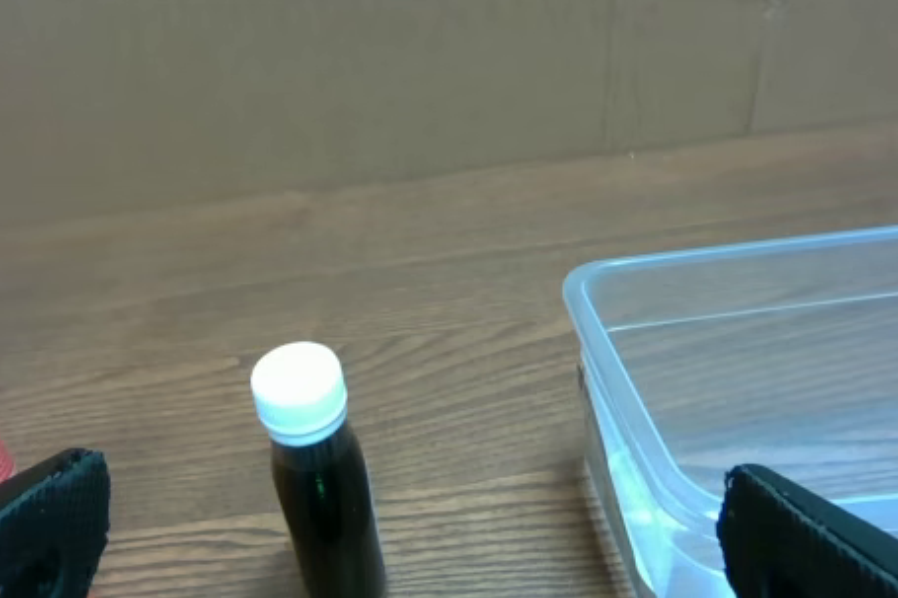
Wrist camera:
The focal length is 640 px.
[request] Out of reach or not: with a 10 in straight-line reach from the fingertips, is the container seen at column 825, row 358 out of reach? Reply YES or NO.
[reply] YES.
[request] If the container seen at column 825, row 358 stays put, which way does the dark bottle go to reach it, right or left?
[reply] right
[request] Answer farther or closer: relative to the camera, which way must the dark bottle move to reach the container seen at column 825, row 358?
[reply] farther
